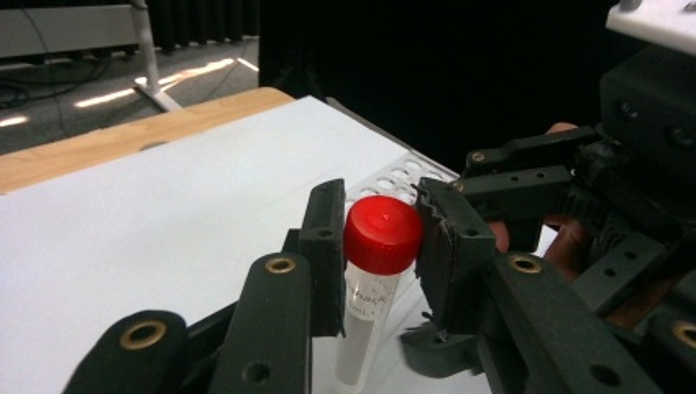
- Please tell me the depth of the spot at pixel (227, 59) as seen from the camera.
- Maybe 2142 millimeters.
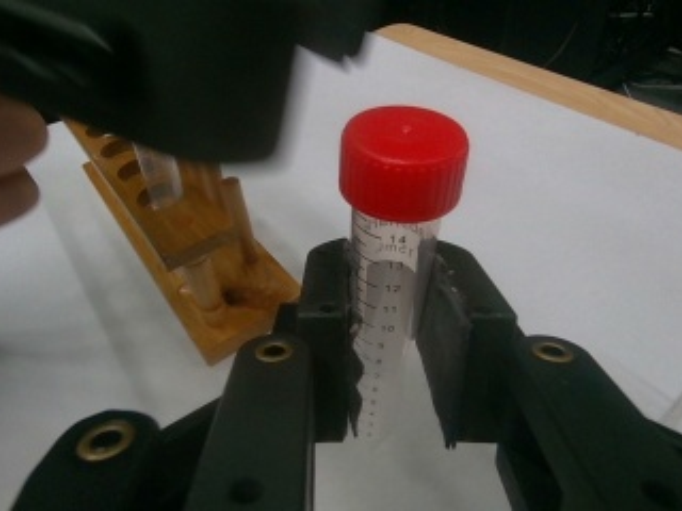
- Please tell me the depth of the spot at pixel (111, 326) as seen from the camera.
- Maybe 280 millimeters.
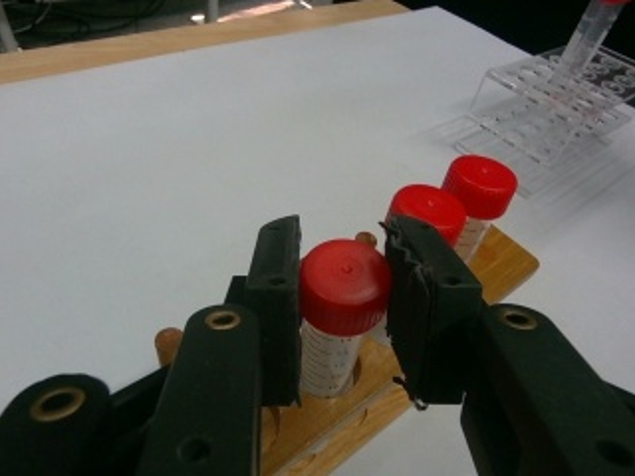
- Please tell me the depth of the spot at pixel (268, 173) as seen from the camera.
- Maybe 321 millimeters.
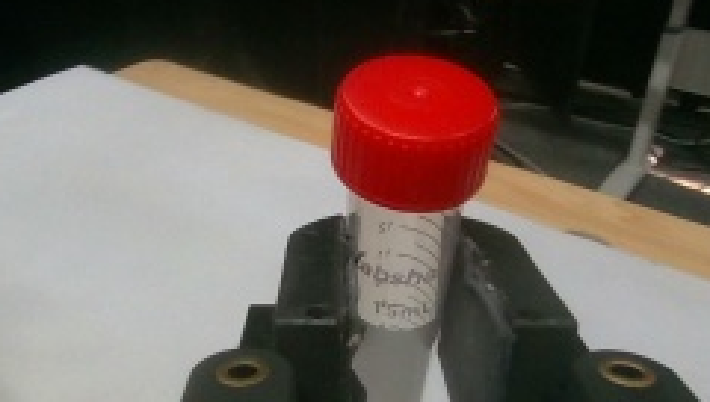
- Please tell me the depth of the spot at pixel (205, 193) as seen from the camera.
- Maybe 480 millimeters.
